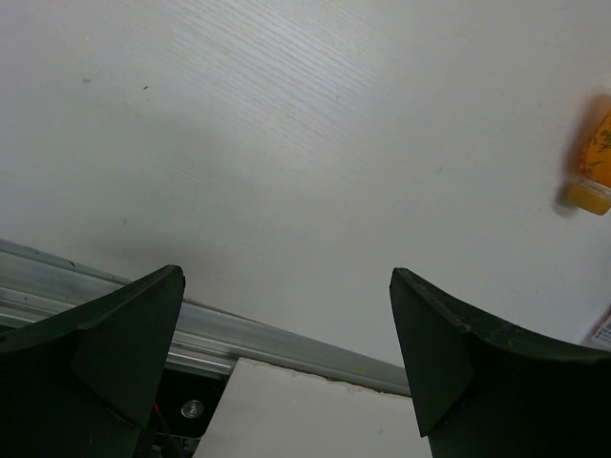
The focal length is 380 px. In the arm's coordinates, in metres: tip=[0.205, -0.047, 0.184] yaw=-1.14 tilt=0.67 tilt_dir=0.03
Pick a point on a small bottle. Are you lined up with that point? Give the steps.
Small bottle: at (588, 191)
Going straight down, the gripper lands at: (232, 199)
Gap right in the image: about 0.344 m
Gap up in the image: about -0.004 m
Image right, in the arm's axes = (cos(yaw), sin(yaw)) = (cos(-1.14), sin(-1.14)) = (0.418, -0.909)
Image up, in the arm's axes = (-sin(yaw), cos(yaw)) = (0.909, 0.418)
Move = gap right * image right + gap up * image up = 0.344 * (0.418, -0.909) + (-0.004) * (0.909, 0.418) = (0.140, -0.314) m
Target = tip + move = (0.205, -0.047) + (0.140, -0.314) = (0.345, -0.361) m
Distance to move = sqrt(0.140^2 + (-0.314)^2) = 0.344 m
Lined up (within 0.02 m)? 0.344 >= 0.02, so no
